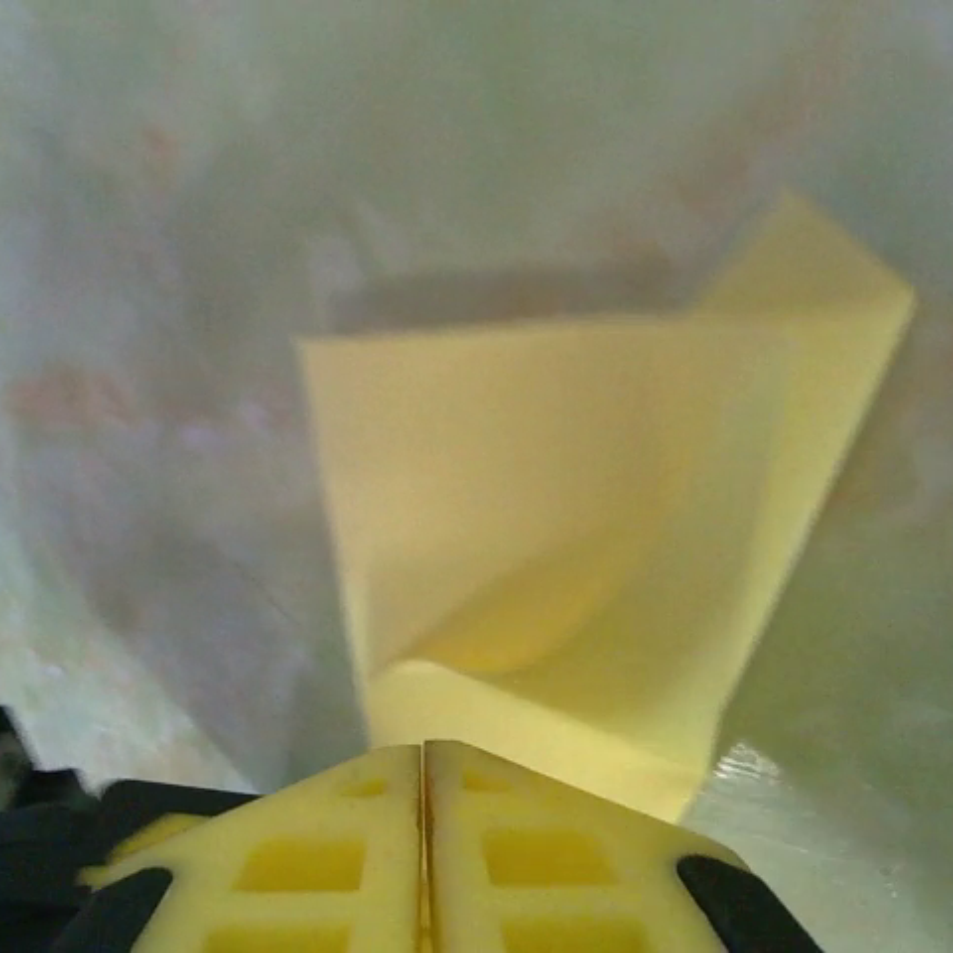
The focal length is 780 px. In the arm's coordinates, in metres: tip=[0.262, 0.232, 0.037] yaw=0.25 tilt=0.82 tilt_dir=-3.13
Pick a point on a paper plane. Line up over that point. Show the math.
Paper plane: at (602, 517)
Spot straight below the gripper: (547, 701)
Offset right in the picture ≈ 0.006 m
Offset up in the picture ≈ 0.027 m
Picture right, in the arm's axes = (cos(yaw), sin(yaw)) = (cos(0.25), sin(0.25)) = (0.969, 0.247)
Picture up, in the arm's axes = (-sin(yaw), cos(yaw)) = (-0.247, 0.969)
Move = offset right × picture right + offset up × picture up = 0.006 × (0.969, 0.247) + 0.027 × (-0.247, 0.969) = (-0.001, 0.028) m
Goal = tip + move = (0.262, 0.232) + (-0.001, 0.028) = (0.261, 0.260) m
Length of the move = √((-0.001)² + 0.028²) = 0.028 m
Already lined up (within 0.02 m)? 0.028 ≥ 0.02, so no
